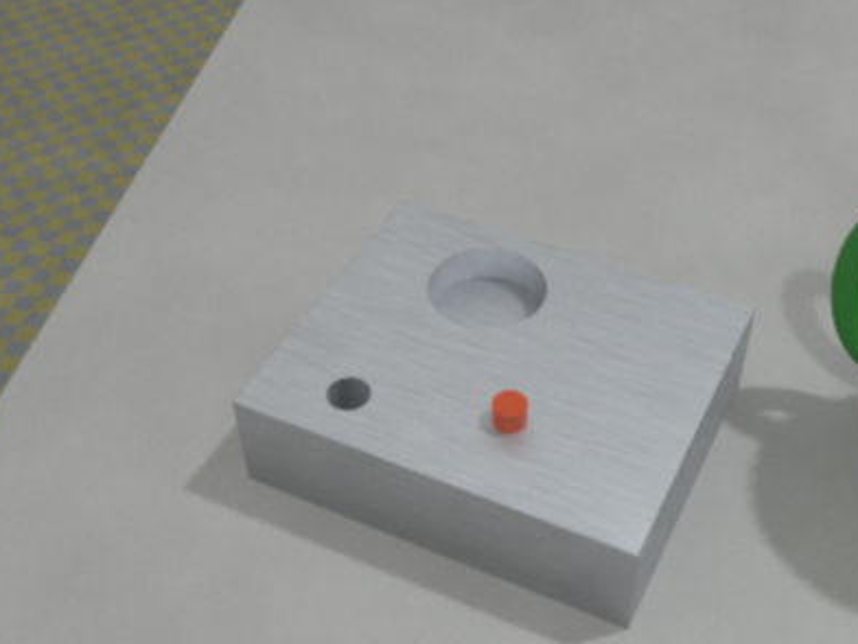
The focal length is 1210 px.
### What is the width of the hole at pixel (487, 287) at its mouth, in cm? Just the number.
4

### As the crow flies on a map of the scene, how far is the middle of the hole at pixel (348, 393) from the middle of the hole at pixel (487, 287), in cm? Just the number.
6

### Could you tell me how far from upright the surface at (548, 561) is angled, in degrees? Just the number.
0

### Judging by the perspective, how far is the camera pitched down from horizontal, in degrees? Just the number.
44

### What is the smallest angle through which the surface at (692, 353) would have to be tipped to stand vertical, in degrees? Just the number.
90

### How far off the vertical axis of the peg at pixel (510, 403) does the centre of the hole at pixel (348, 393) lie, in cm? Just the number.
4

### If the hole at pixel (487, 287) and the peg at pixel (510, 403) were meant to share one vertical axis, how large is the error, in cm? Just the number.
5

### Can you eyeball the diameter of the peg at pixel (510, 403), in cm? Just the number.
1

